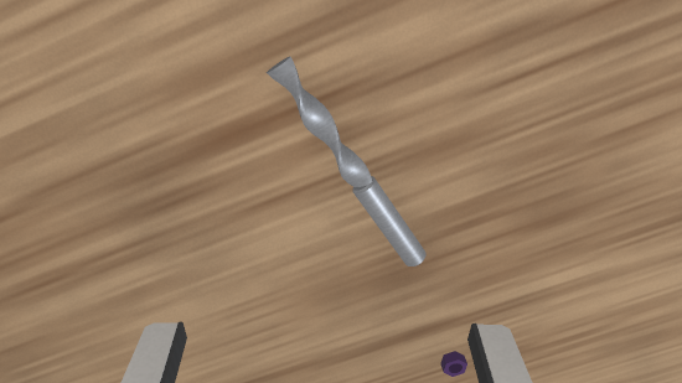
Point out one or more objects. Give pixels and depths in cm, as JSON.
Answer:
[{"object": "nut", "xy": [454, 363], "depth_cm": 21.5}]

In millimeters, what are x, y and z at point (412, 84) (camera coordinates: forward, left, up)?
(156, -22, 33)

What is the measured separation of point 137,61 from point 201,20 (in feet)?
0.076

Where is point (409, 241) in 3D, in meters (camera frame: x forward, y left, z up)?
(0.176, -0.024, -0.018)

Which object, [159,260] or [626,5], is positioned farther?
[159,260]

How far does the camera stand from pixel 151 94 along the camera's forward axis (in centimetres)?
14.9

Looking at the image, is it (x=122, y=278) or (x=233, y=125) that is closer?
(x=233, y=125)

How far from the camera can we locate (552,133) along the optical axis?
0.553 ft

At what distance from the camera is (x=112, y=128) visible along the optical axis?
0.504 ft

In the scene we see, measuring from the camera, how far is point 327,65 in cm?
15.0

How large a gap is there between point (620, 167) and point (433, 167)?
68mm

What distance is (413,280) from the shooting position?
7.72 inches

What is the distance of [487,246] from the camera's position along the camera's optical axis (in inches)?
7.50

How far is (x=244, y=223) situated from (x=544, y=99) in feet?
0.359

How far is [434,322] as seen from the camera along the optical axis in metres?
0.209

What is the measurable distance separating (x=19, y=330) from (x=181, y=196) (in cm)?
9.2

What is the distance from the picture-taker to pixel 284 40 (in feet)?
0.476
